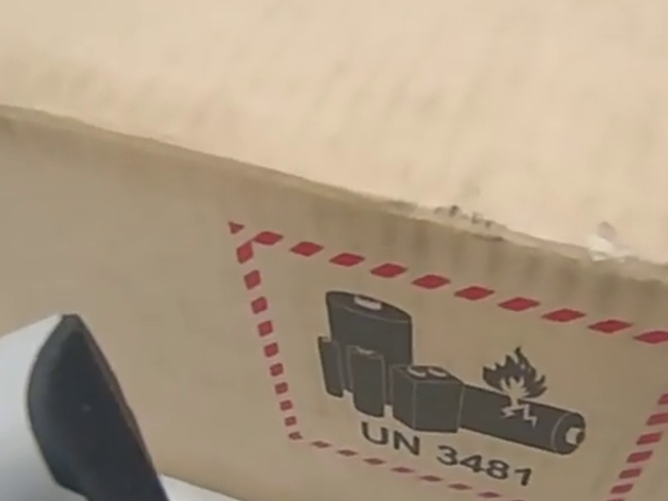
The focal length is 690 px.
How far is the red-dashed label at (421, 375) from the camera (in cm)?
16.3
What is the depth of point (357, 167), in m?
0.123
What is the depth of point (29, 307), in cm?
18.4
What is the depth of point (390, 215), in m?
0.124
